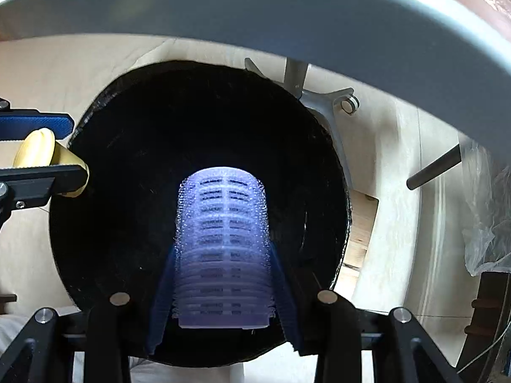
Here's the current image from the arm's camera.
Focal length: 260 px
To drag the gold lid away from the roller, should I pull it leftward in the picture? yes
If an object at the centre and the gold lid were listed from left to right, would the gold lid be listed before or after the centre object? before
